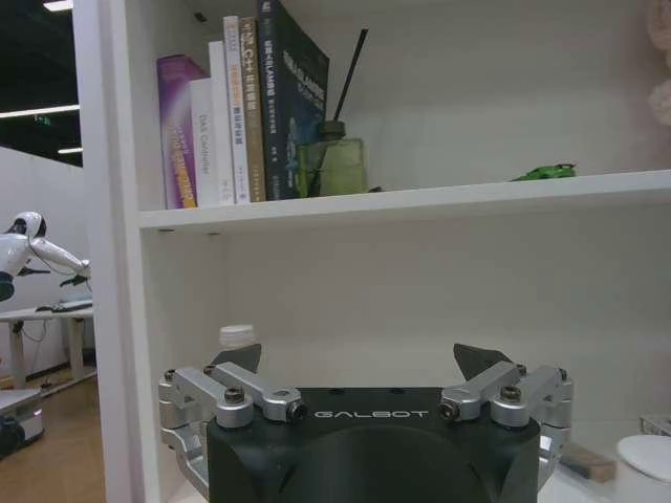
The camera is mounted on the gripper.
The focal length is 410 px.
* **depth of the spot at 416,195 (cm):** 42.6
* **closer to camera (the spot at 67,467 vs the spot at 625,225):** spot at 625,225
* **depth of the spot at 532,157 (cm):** 63.4
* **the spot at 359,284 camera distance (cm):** 67.4
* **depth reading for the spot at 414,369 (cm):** 66.6
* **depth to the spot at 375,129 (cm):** 66.6
